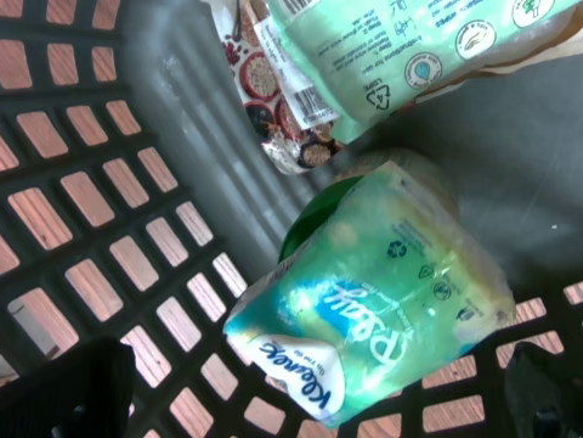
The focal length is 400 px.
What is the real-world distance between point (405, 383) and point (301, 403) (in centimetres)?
3.7

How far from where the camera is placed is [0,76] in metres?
0.165

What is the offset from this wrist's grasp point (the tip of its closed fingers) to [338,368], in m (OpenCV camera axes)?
(0.009, 0.011, 0.024)

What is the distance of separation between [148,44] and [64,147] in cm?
7.5

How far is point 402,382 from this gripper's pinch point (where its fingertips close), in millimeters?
33

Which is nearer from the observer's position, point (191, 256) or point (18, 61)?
point (18, 61)

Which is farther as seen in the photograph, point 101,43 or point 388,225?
point 101,43

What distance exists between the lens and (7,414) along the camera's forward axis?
63mm

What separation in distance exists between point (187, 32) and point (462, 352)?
0.659 ft

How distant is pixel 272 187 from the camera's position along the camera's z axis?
9.01 inches

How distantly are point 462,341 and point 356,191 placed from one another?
0.155 feet

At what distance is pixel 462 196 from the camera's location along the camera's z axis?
7.66 inches

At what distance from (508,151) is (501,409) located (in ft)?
0.370

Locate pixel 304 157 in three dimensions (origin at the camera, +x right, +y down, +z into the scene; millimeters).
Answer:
(7, -31, 198)

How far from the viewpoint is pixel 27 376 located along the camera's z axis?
7.3 centimetres

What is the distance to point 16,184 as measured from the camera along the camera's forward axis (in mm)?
161

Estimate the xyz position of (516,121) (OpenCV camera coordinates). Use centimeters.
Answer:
(10.4, -4.5, 17.4)

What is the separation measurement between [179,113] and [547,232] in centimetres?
20.6

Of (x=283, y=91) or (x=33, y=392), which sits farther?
(x=283, y=91)

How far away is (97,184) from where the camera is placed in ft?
0.618

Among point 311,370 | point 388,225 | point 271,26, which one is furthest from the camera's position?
point 271,26

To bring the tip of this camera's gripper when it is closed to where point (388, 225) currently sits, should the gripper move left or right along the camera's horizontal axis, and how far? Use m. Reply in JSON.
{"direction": "right", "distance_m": 0.019}

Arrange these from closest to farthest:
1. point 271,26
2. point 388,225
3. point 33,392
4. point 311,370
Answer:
point 33,392 → point 388,225 → point 311,370 → point 271,26

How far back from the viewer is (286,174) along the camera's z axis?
21.6 centimetres

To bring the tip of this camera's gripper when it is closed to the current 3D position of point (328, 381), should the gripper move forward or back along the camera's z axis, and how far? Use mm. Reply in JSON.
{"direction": "forward", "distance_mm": 27}

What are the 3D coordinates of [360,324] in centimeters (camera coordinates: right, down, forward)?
(2.0, 3.0, 11.1)

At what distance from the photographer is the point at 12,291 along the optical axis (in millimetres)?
145
